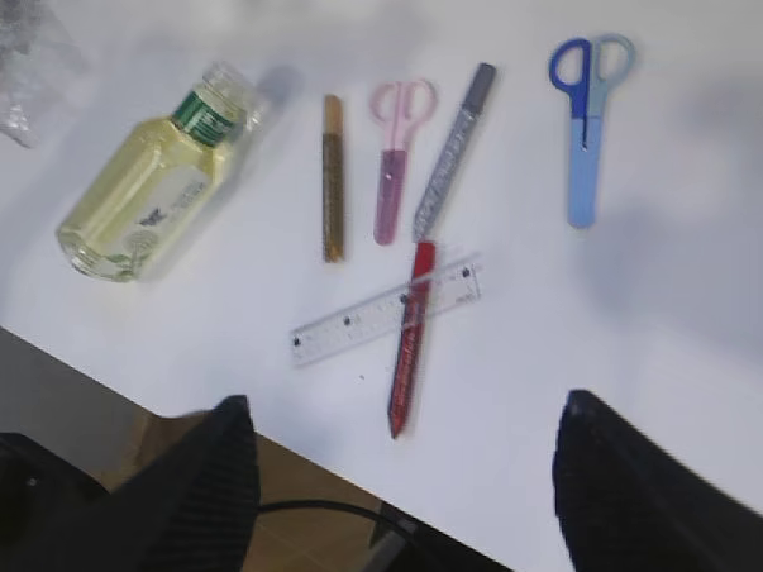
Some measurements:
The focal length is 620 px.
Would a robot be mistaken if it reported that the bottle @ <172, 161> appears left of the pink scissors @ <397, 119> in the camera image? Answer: no
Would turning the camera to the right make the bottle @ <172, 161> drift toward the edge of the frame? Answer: yes
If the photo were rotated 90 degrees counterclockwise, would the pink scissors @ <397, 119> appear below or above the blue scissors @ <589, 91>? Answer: below
